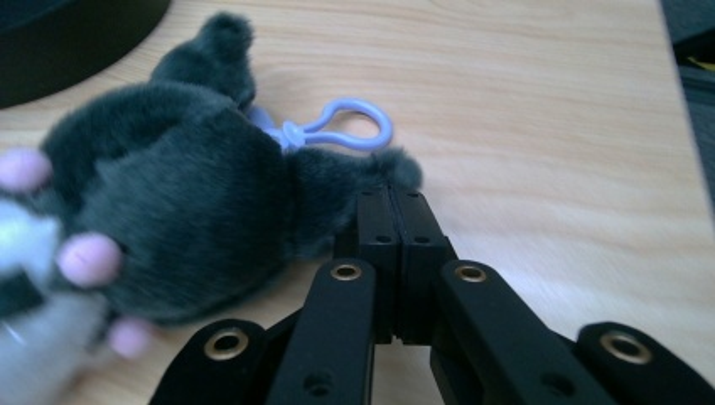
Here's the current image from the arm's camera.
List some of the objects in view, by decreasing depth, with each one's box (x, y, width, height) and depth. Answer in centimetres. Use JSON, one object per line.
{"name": "black round object", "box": [0, 0, 170, 108], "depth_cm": 14.9}
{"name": "purple plastic clip", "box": [248, 98, 145, 54], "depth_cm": 13.7}

